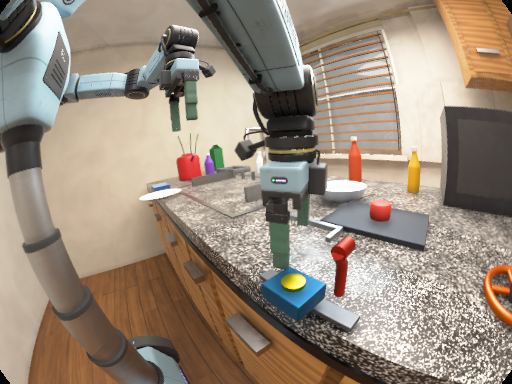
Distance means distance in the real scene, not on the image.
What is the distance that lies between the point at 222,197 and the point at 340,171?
194.9 cm

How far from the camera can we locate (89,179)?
146.8cm

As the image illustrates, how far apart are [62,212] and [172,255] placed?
4.963ft

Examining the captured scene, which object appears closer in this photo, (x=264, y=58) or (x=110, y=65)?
(x=264, y=58)

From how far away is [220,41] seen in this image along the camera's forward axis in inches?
4.35

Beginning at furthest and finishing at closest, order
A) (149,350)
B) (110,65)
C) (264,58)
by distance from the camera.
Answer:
(110,65)
(149,350)
(264,58)

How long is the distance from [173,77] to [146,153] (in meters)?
1.908

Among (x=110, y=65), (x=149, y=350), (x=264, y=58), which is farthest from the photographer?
(x=110, y=65)

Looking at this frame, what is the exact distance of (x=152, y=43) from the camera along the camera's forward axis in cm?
159.1

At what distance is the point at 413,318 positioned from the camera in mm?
131

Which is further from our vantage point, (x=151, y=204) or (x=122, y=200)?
(x=122, y=200)

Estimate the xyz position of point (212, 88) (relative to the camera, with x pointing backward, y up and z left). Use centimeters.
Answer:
(-222.2, 139.4, 58.6)

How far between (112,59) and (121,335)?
256.9cm

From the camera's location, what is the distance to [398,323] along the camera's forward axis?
0.135 metres

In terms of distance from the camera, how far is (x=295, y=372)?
25.7cm

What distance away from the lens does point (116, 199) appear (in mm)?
1693

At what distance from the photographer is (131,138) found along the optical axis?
5.641ft

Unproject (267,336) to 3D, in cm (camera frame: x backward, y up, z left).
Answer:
(-30.7, -29.8, -2.4)

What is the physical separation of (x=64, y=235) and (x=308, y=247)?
8.133 ft

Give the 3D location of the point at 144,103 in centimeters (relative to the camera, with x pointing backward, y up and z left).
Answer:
(-173.6, 102.1, 128.6)

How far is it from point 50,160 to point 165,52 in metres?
2.185

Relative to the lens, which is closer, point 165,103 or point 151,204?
point 151,204

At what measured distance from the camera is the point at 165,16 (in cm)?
117.3
